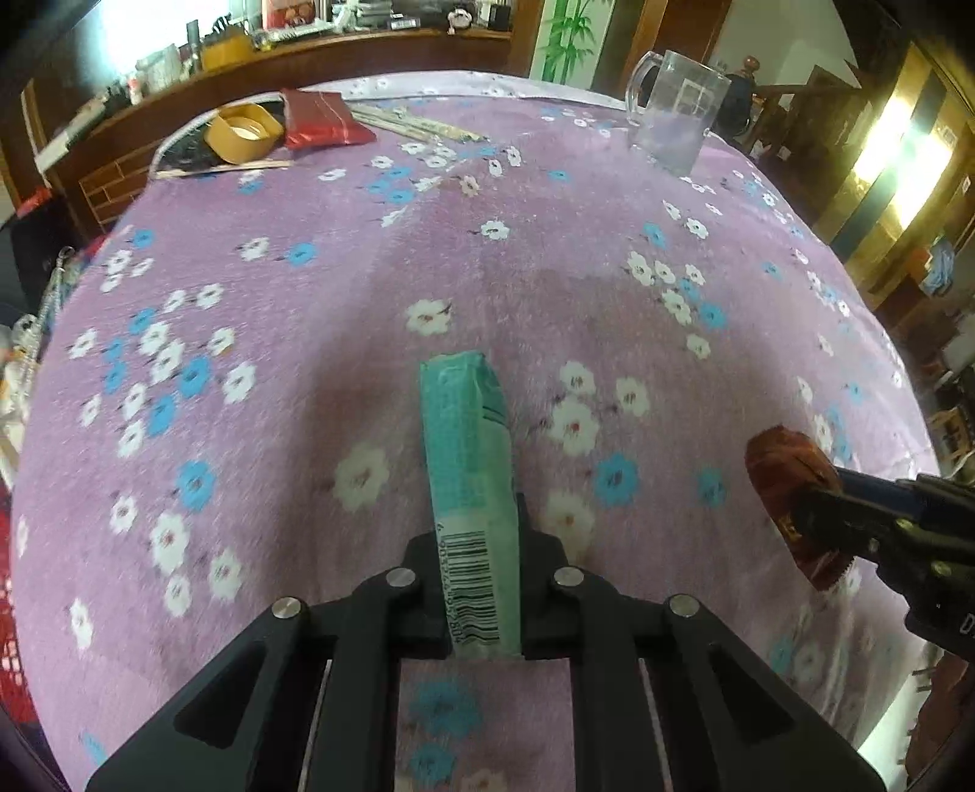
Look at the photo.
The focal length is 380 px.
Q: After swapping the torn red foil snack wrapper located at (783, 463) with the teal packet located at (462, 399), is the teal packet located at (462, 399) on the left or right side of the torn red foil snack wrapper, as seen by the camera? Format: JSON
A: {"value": "right"}
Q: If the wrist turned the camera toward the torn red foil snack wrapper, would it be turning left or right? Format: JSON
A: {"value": "right"}
